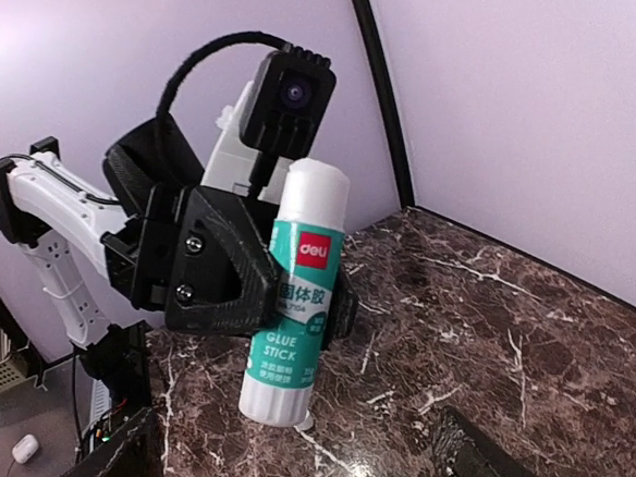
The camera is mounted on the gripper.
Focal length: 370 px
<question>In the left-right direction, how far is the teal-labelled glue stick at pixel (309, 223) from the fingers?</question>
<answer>Right: 4 millimeters.</answer>
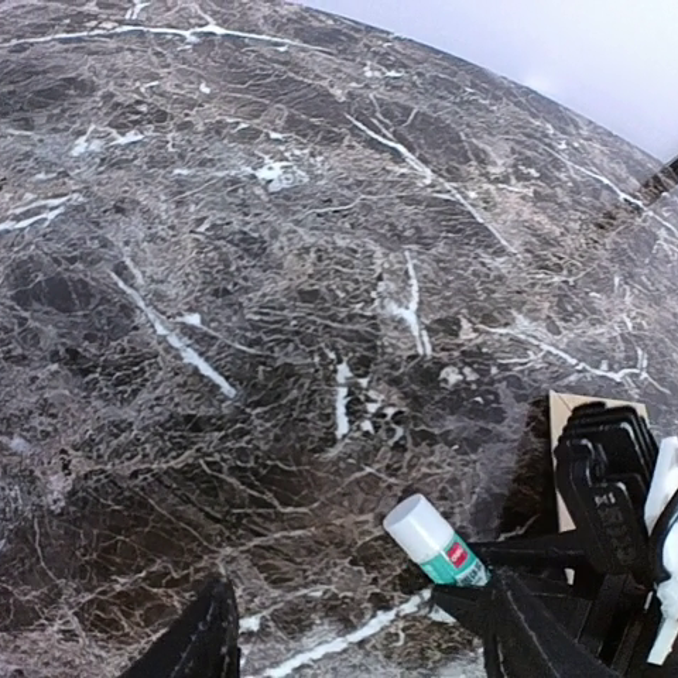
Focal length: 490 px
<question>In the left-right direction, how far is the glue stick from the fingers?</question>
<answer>Right: 25 millimeters.</answer>
